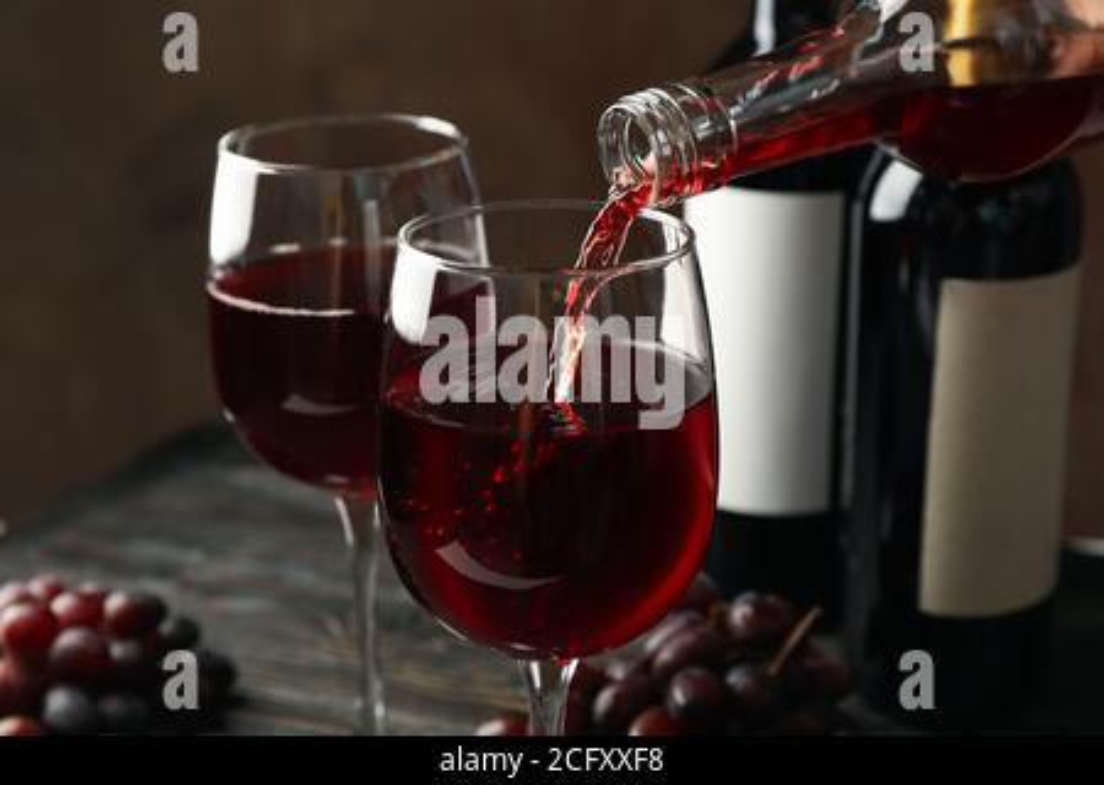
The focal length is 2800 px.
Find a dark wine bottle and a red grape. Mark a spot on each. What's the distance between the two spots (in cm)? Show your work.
Dark wine bottle: at (960, 435), depth ≈ 86.6 cm
Red grape: at (688, 651), depth ≈ 87.1 cm
Gap across the image ≈ 10.8 cm
Depth gap = 87.1 − 86.6 = 0.5 cm
Straight-line distance = √(gap across the image² + depth gap²) = √(10.8² + 0.5²) = 10.8 cm
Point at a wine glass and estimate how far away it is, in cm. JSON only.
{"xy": [320, 302], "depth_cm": 81.8}
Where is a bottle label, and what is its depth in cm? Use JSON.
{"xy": [997, 445], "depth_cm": 86.6}
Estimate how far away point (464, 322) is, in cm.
71.6
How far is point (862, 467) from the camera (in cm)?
89.4
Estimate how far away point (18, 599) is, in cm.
90.9
